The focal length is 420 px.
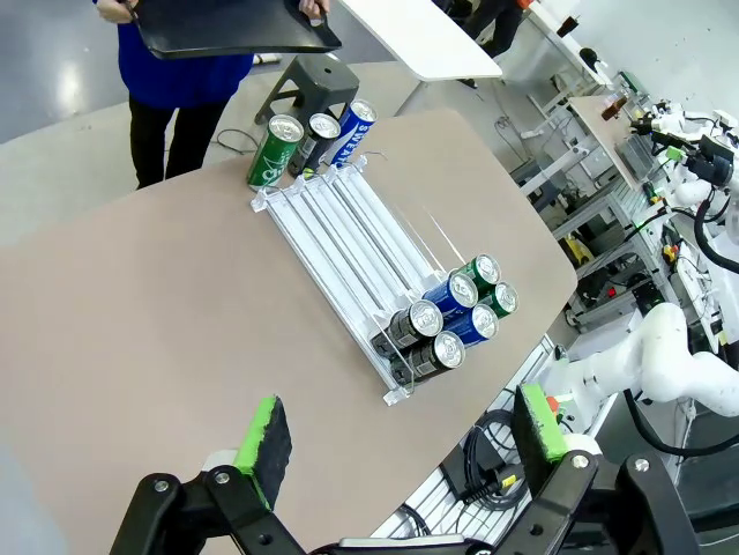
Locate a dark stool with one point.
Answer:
(315, 82)

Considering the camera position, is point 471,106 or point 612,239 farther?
point 471,106

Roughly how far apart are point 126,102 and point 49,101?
391 millimetres

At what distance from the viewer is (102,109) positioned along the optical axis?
1.495 m

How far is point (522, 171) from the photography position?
96.61 inches

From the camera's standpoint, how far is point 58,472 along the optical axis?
14.02 inches

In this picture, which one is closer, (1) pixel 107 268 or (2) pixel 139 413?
(2) pixel 139 413

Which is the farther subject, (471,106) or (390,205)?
(471,106)

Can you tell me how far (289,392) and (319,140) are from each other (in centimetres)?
37.6

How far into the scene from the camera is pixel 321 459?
52.6 centimetres

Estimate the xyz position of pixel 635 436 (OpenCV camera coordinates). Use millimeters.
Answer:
(807, 464, 1021)

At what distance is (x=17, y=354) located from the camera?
38.1 centimetres

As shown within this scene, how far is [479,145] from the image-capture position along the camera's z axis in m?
1.054

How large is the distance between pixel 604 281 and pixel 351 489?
246.1 cm

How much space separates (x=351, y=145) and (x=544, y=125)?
10.162ft

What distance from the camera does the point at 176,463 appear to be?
0.435 meters

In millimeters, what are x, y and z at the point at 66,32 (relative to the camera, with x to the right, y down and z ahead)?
(-1611, -1331, 1524)

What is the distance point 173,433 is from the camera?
45.0 centimetres
